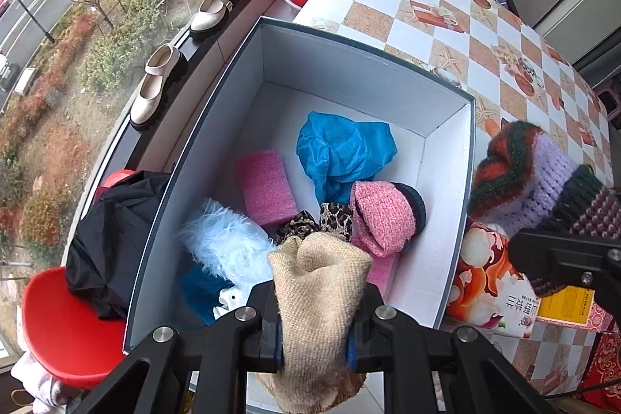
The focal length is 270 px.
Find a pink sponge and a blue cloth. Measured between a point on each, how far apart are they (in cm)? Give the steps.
Pink sponge: pixel (265, 184), depth ≈ 24.2 cm
Blue cloth: pixel (342, 150), depth ≈ 22.6 cm
Gap in the image plane ≈ 7.3 cm
Depth gap = 24.2 - 22.6 = 1.6 cm
Total distance = √(gap in the image plane² + depth gap²) = √(7.3² + 1.6²) = 7.5 cm
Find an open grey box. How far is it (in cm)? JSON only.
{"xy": [250, 42], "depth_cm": 19.5}
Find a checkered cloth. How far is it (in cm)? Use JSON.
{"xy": [431, 7], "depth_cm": 35.1}
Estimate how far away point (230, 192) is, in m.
0.249
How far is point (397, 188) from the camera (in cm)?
23.3
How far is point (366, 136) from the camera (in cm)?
23.6
